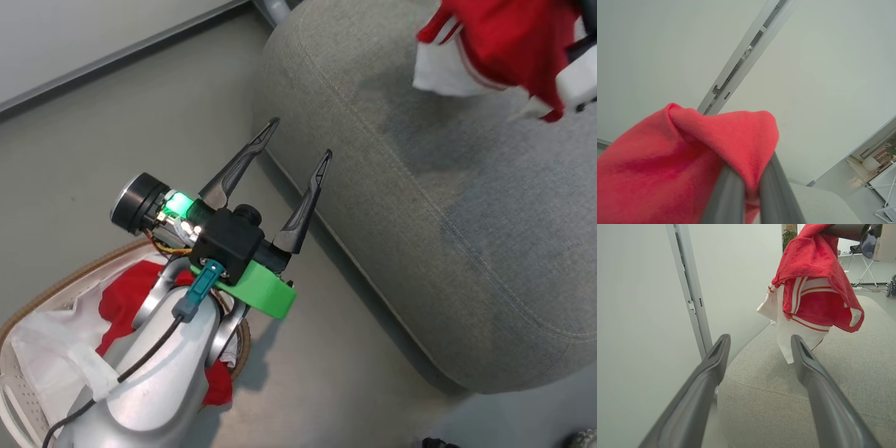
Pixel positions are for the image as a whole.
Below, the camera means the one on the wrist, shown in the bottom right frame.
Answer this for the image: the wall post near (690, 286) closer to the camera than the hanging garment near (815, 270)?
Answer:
No
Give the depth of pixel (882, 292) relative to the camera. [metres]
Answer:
2.588 metres
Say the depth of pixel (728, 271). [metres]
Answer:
0.745 metres
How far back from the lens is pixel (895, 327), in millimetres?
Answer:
464 millimetres
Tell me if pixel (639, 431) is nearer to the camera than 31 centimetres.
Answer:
No
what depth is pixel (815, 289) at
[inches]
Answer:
9.3 inches
